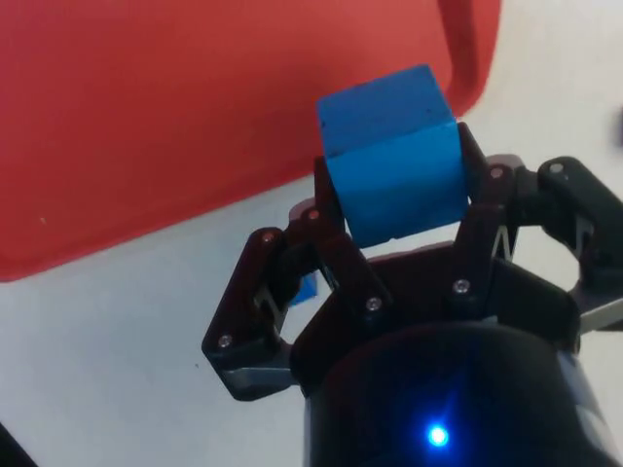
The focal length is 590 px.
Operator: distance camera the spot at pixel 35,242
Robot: 40.0 centimetres
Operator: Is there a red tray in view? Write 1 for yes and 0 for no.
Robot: 1
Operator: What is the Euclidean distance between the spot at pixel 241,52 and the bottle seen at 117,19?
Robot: can't see any bottle
